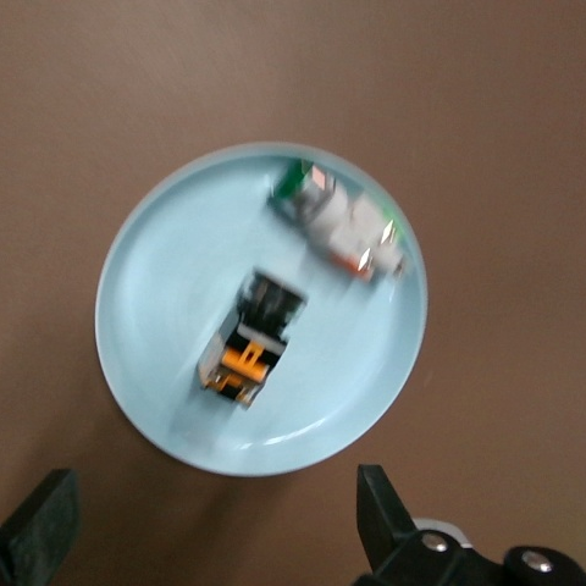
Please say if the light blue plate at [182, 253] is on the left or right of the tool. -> I'm going with left.
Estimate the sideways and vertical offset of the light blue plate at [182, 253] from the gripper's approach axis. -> Shift 2.7 cm left and 7.8 cm up.
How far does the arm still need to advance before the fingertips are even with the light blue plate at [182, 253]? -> 10.0 cm from the fingertips.
